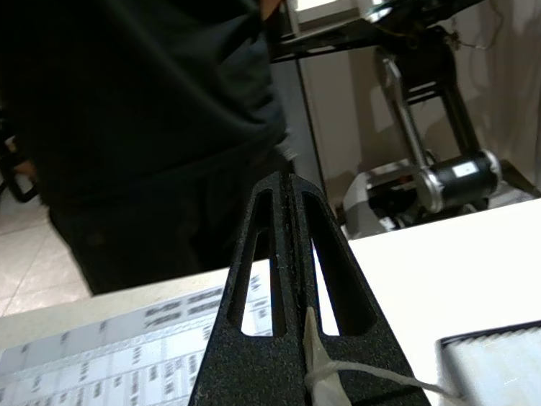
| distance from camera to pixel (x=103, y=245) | 59.8 cm. |
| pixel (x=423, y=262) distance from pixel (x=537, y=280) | 9.2 cm. |
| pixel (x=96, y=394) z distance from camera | 37.7 cm. |
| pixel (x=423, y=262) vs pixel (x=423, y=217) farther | Pixel (x=423, y=217). |
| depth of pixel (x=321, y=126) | 166.0 cm. |
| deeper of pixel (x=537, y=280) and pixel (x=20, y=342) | Pixel (x=20, y=342). |
